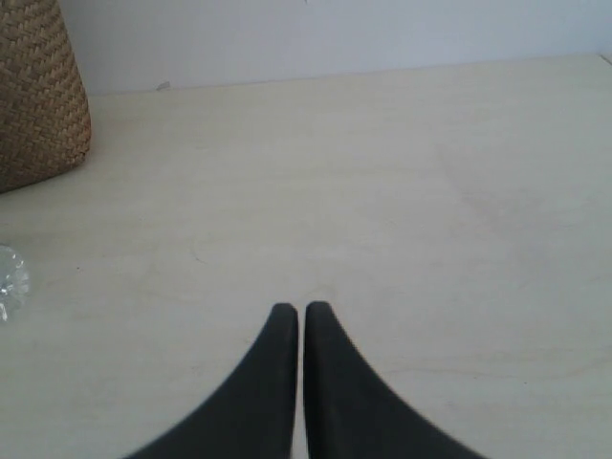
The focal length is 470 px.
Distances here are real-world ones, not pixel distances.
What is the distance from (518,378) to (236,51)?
1.740 feet

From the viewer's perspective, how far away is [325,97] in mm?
615

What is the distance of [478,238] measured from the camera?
0.38 metres

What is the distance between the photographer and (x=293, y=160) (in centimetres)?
49.8

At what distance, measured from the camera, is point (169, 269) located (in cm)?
38.1

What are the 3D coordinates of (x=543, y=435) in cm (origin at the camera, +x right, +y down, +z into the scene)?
(12.7, 12.0, 25.2)

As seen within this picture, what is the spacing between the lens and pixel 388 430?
6.5 cm

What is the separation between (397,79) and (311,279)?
37.9 cm

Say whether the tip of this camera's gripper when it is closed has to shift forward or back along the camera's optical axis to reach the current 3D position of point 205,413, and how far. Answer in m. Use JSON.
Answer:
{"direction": "back", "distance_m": 0.051}

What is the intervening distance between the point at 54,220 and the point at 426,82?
467 mm

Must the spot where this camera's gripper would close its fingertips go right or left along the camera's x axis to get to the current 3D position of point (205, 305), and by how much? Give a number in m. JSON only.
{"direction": "left", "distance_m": 0.072}

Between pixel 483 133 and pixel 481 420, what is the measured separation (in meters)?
0.33

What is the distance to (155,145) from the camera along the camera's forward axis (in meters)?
0.55

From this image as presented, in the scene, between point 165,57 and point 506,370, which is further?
point 165,57

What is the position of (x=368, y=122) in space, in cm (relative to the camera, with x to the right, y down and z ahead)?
(7.5, -10.2, 54.8)

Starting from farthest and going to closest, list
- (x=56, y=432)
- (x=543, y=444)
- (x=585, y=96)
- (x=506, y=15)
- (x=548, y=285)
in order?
(x=506, y=15)
(x=585, y=96)
(x=548, y=285)
(x=56, y=432)
(x=543, y=444)

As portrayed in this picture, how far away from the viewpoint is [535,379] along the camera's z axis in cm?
27.8

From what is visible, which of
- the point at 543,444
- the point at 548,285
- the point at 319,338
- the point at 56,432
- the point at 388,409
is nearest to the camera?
the point at 388,409

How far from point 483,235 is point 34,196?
0.43 m

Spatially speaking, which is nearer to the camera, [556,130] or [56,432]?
[56,432]

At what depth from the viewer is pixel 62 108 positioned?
0.49 metres

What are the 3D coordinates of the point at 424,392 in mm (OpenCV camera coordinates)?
(70, 107, 278)

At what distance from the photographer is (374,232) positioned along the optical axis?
1.291 ft

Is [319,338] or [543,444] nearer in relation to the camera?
[319,338]

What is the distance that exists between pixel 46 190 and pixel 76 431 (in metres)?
0.29

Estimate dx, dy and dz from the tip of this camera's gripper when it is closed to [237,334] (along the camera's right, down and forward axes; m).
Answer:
(-0.045, 0.053, 0.203)

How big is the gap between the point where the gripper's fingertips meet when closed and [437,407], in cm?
18.6
